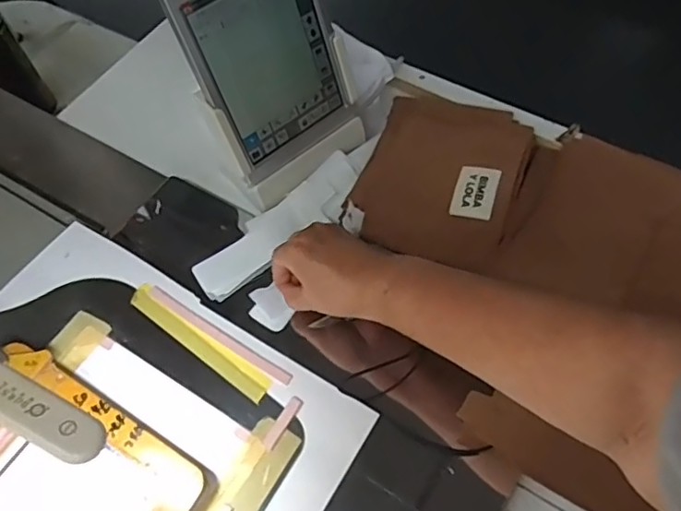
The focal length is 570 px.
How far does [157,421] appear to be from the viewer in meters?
0.502

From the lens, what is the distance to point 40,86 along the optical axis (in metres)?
0.813

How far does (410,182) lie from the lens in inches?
24.24

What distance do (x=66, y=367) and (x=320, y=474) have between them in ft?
0.829

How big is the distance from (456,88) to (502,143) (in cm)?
11.5

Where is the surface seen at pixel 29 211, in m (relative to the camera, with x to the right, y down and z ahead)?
(-0.342, -0.048, 0.628)

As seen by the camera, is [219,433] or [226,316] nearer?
[219,433]

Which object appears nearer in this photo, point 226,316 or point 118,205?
point 226,316

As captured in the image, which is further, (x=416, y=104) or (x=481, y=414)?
(x=416, y=104)

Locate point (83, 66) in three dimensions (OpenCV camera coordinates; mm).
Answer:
(-386, -283, 856)

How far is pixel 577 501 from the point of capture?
0.457m

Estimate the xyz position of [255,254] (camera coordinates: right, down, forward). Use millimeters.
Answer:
(-86, -1, 577)

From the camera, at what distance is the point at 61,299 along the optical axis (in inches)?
22.22

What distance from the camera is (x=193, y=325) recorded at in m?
0.542

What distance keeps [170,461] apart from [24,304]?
0.230 m

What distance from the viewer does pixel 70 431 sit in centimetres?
32.8

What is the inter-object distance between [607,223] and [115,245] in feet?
1.699

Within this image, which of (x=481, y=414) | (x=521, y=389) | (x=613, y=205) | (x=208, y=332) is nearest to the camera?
(x=521, y=389)

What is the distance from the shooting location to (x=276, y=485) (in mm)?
473

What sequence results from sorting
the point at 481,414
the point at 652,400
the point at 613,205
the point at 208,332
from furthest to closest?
1. the point at 613,205
2. the point at 208,332
3. the point at 481,414
4. the point at 652,400

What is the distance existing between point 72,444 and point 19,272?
1.046 feet

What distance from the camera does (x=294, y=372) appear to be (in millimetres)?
517

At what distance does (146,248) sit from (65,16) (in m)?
0.597
